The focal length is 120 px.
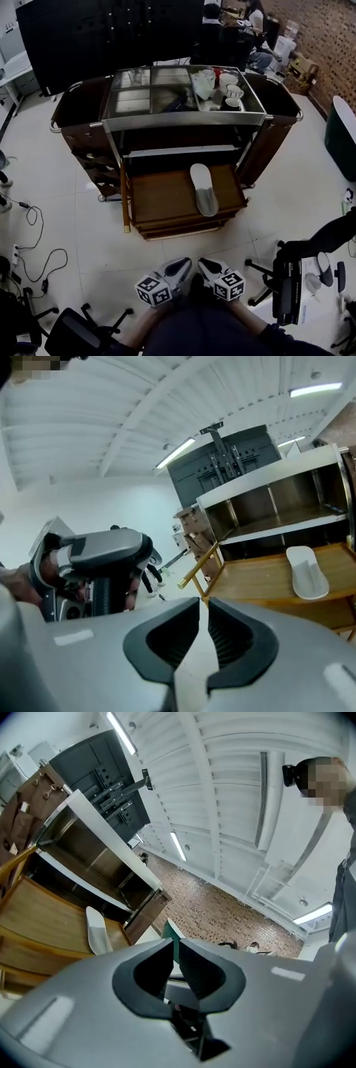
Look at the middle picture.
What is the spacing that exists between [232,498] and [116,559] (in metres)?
1.060

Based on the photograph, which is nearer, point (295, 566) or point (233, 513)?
point (295, 566)

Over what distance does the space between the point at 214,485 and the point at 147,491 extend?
8.917 feet

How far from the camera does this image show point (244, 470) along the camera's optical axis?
3.042 feet

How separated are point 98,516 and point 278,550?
10.110 ft

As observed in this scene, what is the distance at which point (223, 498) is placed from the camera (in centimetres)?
59.7

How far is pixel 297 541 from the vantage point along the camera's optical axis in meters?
0.689

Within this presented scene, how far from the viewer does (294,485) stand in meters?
0.586

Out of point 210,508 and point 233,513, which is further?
point 233,513

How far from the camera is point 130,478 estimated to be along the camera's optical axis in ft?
10.387

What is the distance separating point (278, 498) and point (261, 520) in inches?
8.86

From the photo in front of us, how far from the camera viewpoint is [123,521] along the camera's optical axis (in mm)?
2808

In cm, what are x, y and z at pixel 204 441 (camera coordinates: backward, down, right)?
(-293.4, -264.5, 64.5)

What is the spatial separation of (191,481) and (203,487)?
0.150 meters

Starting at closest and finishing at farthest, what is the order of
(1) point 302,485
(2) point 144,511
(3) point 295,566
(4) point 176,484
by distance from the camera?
(3) point 295,566, (1) point 302,485, (4) point 176,484, (2) point 144,511

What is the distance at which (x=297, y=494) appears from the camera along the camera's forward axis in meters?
0.589

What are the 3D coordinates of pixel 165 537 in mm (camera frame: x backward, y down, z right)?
(-3487, 91, -366)

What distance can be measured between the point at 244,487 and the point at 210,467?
70.5 cm

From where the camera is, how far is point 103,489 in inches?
102.98

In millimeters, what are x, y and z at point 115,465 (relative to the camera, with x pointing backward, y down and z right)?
(-2673, -1622, -1562)

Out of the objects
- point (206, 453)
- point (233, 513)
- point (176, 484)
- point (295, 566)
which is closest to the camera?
point (295, 566)

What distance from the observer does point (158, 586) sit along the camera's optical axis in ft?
7.444

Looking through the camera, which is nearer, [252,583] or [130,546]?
[130,546]
